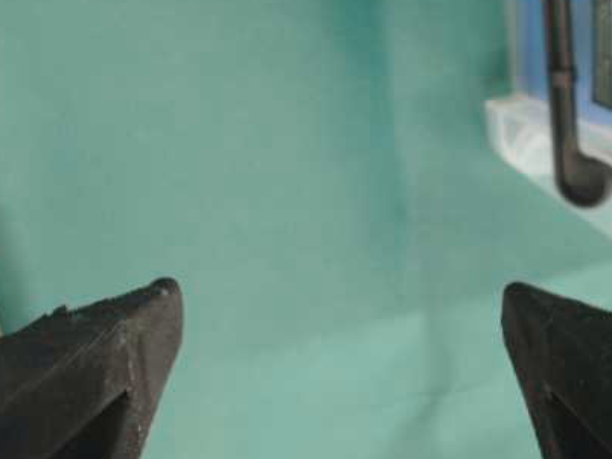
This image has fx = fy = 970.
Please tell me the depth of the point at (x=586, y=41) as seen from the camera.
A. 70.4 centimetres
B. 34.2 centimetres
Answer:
B
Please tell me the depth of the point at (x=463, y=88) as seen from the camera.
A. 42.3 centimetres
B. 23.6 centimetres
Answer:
A
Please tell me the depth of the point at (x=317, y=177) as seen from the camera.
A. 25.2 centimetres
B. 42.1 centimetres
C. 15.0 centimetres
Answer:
B
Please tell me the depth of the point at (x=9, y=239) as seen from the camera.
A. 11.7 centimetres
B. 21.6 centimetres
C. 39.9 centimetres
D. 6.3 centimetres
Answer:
C
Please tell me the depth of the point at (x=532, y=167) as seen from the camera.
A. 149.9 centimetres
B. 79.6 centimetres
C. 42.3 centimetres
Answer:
C
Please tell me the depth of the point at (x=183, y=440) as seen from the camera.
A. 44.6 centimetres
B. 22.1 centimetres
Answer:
A
